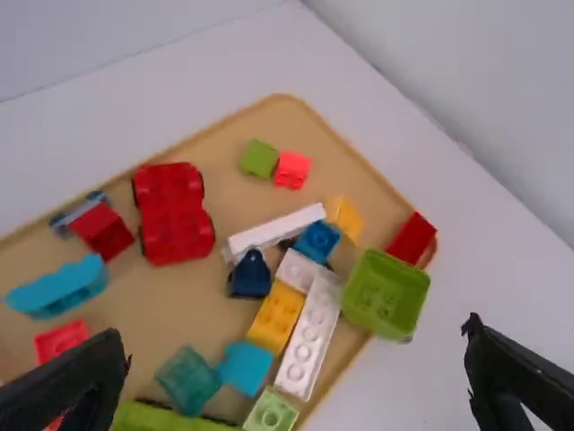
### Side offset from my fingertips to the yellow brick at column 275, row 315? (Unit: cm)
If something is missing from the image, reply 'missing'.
Left 1.7 centimeters.

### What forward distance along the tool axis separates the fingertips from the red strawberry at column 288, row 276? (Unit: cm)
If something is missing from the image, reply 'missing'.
missing

